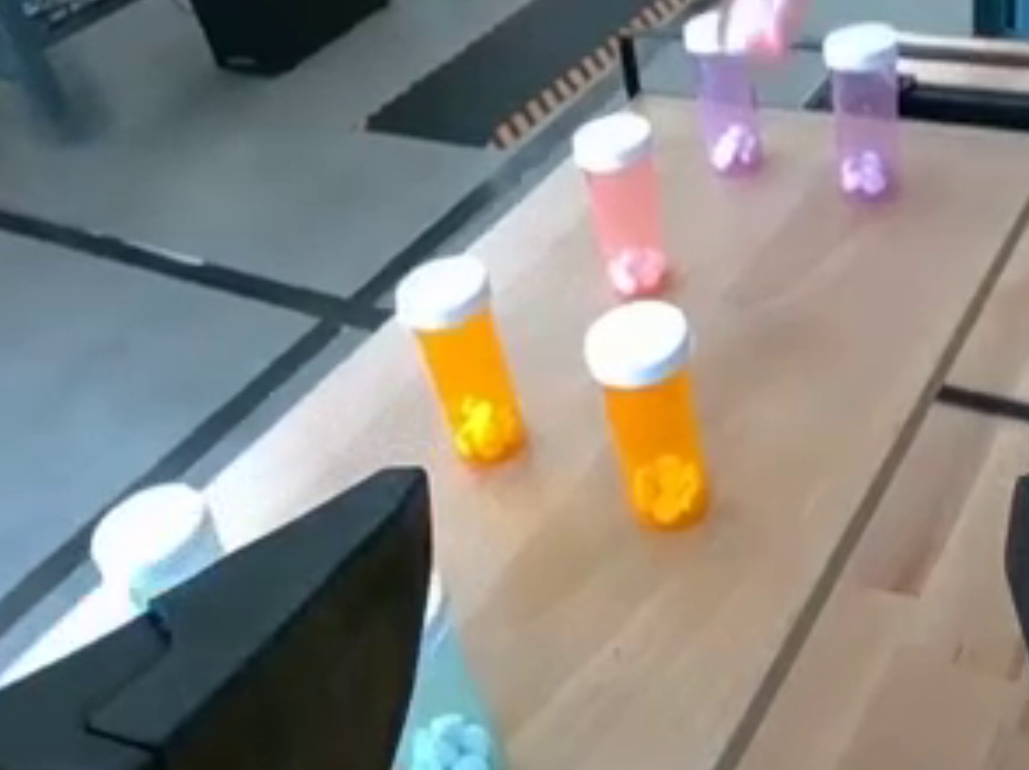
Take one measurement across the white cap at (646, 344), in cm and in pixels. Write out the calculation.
Real size: about 2.7 cm
Edge pixels: (586, 344), (691, 344)
Size in pixels = 691 - 586 = 105 px
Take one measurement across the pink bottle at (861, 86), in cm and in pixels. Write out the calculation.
Real size: about 6.5 cm
Edge pixels: (861, 26), (861, 197)
Size in pixels = 197 - 26 = 171 px
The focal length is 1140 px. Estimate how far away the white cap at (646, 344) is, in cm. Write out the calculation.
Depth = focal length * real size / size in pixels = 1140 * 2.7 / 105 = 29.3 cm
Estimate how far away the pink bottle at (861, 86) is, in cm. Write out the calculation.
Depth = focal length * real size / size in pixels = 1140 * 6.5 / 171 = 43.3 cm
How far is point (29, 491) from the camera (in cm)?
197.0
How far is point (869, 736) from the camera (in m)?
0.42
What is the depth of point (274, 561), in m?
0.08
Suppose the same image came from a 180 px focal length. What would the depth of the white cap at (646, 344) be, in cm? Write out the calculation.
Depth = focal length * real size / size in pixels = 180 * 2.7 / 105 = 4.6 cm
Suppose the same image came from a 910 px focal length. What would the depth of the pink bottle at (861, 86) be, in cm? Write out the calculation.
Depth = focal length * real size / size in pixels = 910 * 6.5 / 171 = 34.6 cm
